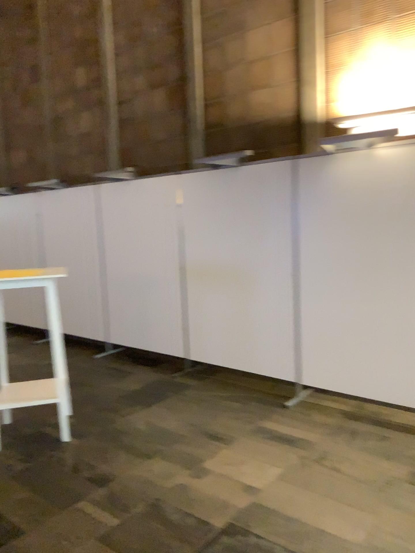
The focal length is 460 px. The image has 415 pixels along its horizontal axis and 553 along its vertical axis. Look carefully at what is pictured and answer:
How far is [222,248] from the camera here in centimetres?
409

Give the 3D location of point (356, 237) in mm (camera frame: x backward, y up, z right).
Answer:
(-3307, 269, 1070)

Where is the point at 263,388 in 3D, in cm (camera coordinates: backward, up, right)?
(-398, -99, 48)

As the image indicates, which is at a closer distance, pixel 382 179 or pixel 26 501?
pixel 26 501

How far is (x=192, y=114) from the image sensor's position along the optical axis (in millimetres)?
4441

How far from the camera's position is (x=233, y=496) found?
247 cm

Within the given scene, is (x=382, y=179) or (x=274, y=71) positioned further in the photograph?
(x=274, y=71)

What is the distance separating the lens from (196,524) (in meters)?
2.25

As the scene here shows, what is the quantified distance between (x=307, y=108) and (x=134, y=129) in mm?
2051

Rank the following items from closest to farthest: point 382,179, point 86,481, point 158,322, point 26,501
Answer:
1. point 26,501
2. point 86,481
3. point 382,179
4. point 158,322

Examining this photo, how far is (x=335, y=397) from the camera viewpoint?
12.3 ft

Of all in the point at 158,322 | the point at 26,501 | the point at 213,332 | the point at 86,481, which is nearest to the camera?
the point at 26,501

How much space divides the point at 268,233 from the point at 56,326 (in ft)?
5.92

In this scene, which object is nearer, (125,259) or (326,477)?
(326,477)

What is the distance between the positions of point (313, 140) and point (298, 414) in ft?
7.03

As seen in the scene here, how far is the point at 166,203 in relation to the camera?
14.6 ft

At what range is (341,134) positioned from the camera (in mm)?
3400

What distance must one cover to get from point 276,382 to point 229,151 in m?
2.14

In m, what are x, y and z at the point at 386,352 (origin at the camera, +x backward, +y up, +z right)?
(-3.27, -0.55, 1.27)

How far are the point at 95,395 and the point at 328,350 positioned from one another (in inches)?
79.3

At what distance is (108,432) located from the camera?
3289mm

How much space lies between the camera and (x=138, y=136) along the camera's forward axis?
4.93m

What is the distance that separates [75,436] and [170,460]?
786 mm
